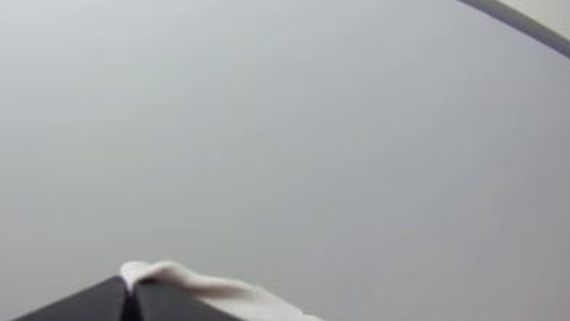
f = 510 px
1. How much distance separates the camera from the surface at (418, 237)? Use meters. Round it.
0.63 m
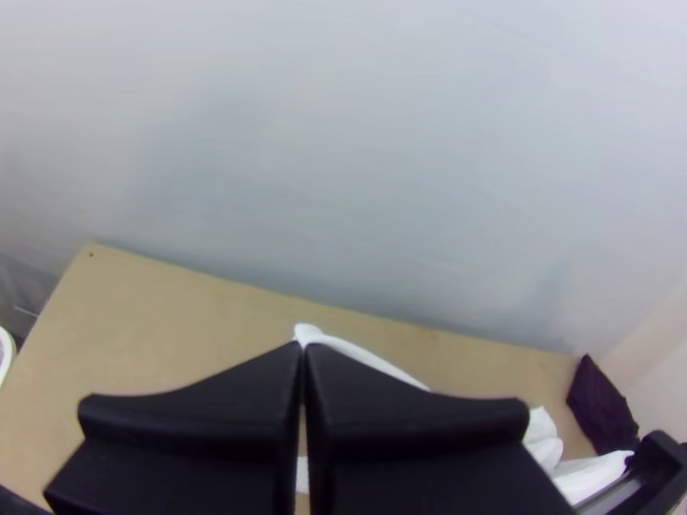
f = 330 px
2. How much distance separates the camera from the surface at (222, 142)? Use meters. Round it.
0.36 m
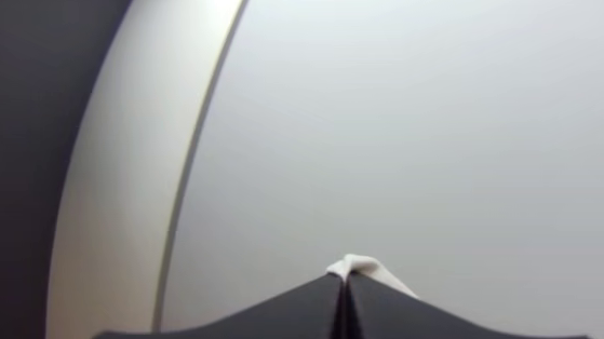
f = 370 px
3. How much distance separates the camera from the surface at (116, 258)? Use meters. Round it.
0.85 m
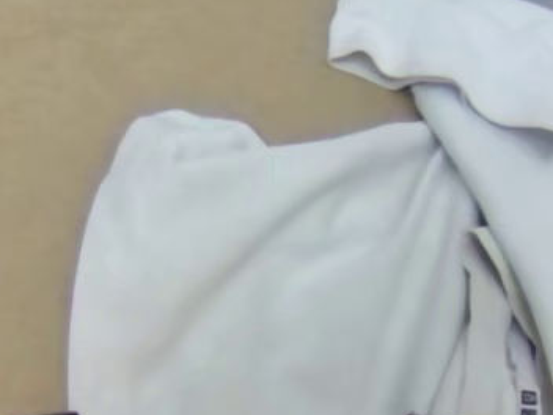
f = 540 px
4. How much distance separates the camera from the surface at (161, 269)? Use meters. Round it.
0.23 m
